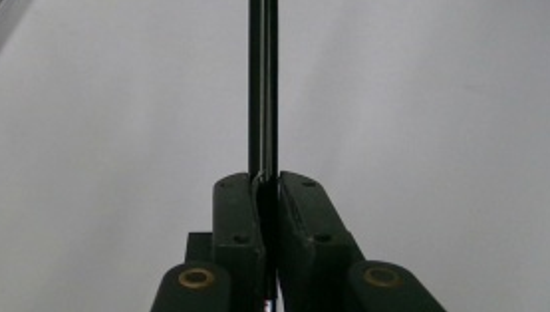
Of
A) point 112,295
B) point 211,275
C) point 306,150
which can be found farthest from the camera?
point 306,150

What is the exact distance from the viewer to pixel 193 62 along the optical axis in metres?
0.205

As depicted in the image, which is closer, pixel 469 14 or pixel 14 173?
pixel 14 173

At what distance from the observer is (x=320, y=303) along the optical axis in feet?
0.247

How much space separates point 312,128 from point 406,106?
0.138 ft

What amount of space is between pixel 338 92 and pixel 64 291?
14.8cm

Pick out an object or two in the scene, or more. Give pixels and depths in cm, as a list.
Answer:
- pen (261, 66): 8.9 cm

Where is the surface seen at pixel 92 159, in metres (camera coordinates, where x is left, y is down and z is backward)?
(0.083, 0.002, -0.188)

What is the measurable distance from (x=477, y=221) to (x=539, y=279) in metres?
0.030

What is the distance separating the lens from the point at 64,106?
19.6cm

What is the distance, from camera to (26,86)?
198 millimetres

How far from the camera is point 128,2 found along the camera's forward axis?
21.4 cm

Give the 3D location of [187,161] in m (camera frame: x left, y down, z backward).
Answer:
(0.039, 0.003, -0.189)

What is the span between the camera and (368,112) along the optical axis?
0.653 feet

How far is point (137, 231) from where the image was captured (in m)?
0.178

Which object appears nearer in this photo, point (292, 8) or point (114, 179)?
point (114, 179)

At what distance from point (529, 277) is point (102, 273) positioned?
172 mm

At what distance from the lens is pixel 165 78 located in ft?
0.662
